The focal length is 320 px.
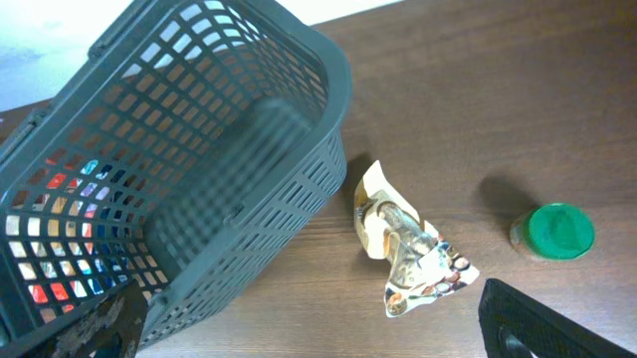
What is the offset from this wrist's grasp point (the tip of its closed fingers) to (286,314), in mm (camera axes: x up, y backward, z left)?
(-184, -421, 47)

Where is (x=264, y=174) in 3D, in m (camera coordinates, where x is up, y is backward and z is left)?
(0.006, -0.560, 0.089)

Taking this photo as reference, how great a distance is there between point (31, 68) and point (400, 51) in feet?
2.57

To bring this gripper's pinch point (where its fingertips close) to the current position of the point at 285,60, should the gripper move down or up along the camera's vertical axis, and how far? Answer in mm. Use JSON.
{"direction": "up", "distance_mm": 173}

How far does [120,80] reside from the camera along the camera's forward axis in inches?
16.00

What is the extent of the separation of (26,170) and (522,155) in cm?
66.2

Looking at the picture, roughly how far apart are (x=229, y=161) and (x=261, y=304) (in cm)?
25.4

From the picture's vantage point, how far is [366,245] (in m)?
0.44

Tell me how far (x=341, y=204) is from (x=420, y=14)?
37.5cm

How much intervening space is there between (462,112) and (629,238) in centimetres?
27.2

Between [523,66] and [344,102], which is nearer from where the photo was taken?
[344,102]

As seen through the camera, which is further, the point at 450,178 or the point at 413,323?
the point at 450,178

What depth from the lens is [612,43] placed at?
1.583ft

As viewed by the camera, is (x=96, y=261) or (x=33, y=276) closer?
(x=33, y=276)

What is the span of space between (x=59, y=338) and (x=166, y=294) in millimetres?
237

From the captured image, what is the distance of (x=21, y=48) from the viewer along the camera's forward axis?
645 millimetres

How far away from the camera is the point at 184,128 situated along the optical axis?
1.744 ft

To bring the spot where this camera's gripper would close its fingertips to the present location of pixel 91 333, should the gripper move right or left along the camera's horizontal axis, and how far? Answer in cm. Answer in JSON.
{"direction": "left", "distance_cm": 4.6}

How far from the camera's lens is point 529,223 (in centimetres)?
38.2

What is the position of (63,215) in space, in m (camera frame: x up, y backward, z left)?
(-0.053, -0.456, 0.360)

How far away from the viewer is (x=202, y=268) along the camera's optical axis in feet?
0.92

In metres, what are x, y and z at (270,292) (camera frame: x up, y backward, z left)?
(-0.189, -0.532, 0.075)

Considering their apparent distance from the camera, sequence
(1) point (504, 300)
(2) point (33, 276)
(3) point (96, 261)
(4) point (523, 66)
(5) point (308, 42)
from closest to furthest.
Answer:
(1) point (504, 300) < (5) point (308, 42) < (2) point (33, 276) < (3) point (96, 261) < (4) point (523, 66)

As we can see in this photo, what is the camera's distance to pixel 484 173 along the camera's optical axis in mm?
486

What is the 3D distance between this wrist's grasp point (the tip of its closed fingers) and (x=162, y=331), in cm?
34.7

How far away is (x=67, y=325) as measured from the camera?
66 mm

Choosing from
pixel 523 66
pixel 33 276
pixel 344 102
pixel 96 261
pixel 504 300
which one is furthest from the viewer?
pixel 523 66
